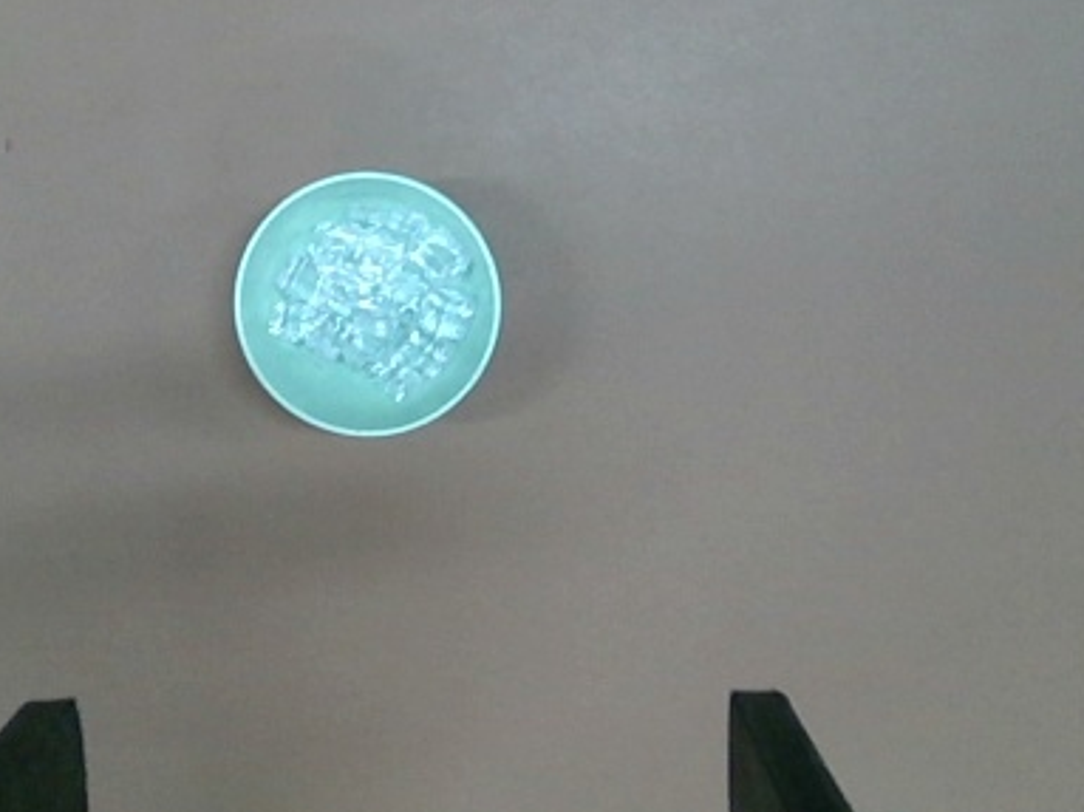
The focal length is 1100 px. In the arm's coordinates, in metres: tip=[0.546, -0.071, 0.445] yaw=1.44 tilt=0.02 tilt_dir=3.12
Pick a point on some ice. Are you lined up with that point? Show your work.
Ice: pixel (375, 295)
Spot straight below the gripper: (453, 354)
Offset right in the image ≈ -0.042 m
Offset up in the image ≈ 0.032 m
Image right, in the arm's axes = (cos(yaw), sin(yaw)) = (cos(1.44), sin(1.44)) = (0.130, 0.991)
Image up, in the arm's axes = (-sin(yaw), cos(yaw)) = (-0.991, 0.130)
Move = offset right * image right + offset up * image up = -0.042 * (0.130, 0.991) + 0.032 * (-0.991, 0.130) = (-0.037, -0.037) m
Goal = tip + move = (0.546, -0.071) + (-0.037, -0.037) = (0.509, -0.108) m
Distance to move = sqrt((-0.037)^2 + (-0.037)^2) = 0.052 m
Lined up (within 0.02 m)? 0.052 >= 0.02, so no
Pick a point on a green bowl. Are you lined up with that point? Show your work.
Green bowl: pixel (324, 394)
Spot straight below the gripper: (453, 354)
Offset right in the image ≈ -0.069 m
Offset up in the image ≈ -0.020 m
Image right, in the arm's axes = (cos(yaw), sin(yaw)) = (cos(1.44), sin(1.44)) = (0.130, 0.991)
Image up, in the arm's axes = (-sin(yaw), cos(yaw)) = (-0.991, 0.130)
Move = offset right * image right + offset up * image up = -0.069 * (0.130, 0.991) + (-0.020) * (-0.991, 0.130) = (0.011, -0.071) m
Goal = tip + move = (0.546, -0.071) + (0.011, -0.071) = (0.557, -0.142) m
Distance to move = sqrt(0.011^2 + (-0.071)^2) = 0.072 m
Lined up (within 0.02 m)? 0.072 >= 0.02, so no
